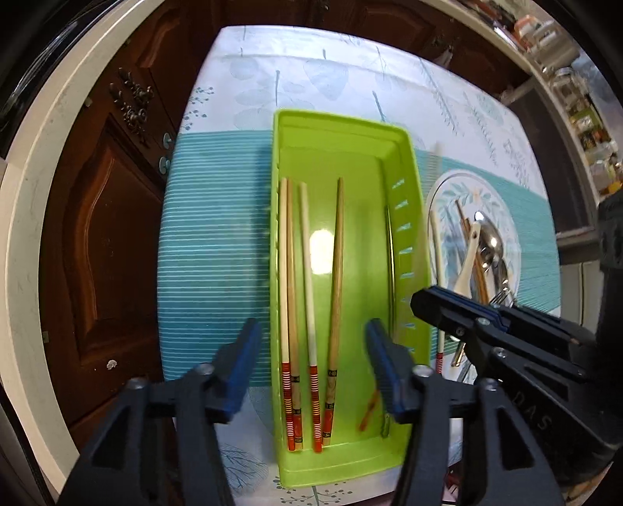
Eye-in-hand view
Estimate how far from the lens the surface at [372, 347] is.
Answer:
Estimated at 10.2 centimetres.
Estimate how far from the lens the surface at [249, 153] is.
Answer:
Estimated at 19.5 centimetres.
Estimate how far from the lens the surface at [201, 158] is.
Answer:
Estimated at 18.6 centimetres.
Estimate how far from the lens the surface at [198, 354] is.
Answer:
Estimated at 16.9 centimetres.
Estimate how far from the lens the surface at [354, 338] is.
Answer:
Estimated at 19.2 centimetres.
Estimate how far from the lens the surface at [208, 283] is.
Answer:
Estimated at 17.7 centimetres.
